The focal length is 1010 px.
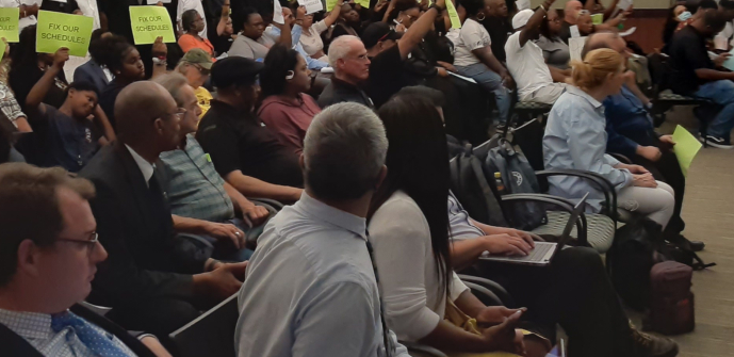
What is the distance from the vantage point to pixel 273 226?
85.5 inches

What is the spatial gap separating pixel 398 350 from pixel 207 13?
9.35 metres

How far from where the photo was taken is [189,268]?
124 inches

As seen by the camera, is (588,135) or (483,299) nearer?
(483,299)

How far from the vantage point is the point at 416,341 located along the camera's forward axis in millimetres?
2590

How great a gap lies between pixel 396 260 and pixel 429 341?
0.75 ft

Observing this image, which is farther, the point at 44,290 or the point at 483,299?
the point at 483,299

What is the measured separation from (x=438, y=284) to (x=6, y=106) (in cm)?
294

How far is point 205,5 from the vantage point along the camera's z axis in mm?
11261

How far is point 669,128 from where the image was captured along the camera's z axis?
33.0ft

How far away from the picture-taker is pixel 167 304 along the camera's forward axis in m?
2.85

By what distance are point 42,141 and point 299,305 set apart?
110 inches

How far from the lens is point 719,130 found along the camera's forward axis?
30.2 ft

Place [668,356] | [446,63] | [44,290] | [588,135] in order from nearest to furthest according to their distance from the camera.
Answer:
[44,290]
[668,356]
[588,135]
[446,63]

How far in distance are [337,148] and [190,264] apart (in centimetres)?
121

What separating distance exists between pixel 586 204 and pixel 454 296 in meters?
1.70

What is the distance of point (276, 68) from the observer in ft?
15.1

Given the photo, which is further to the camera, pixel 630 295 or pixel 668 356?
pixel 630 295

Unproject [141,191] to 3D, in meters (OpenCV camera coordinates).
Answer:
(-0.67, 0.04, 2.95)

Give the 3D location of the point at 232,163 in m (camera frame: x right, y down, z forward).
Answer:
(-0.55, -0.06, 4.14)

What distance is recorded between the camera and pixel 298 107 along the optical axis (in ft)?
15.3

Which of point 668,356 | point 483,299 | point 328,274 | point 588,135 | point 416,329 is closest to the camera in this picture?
point 328,274

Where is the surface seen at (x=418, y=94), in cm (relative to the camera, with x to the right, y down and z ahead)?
(15, -24, 295)
